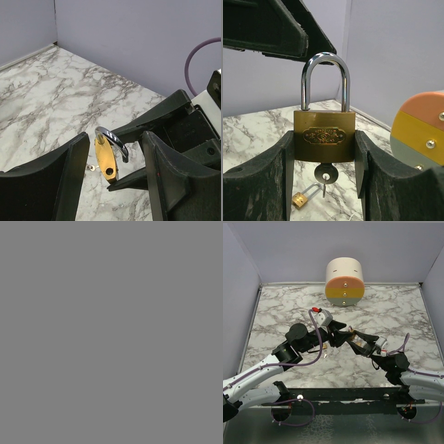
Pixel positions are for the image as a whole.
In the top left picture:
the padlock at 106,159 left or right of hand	left
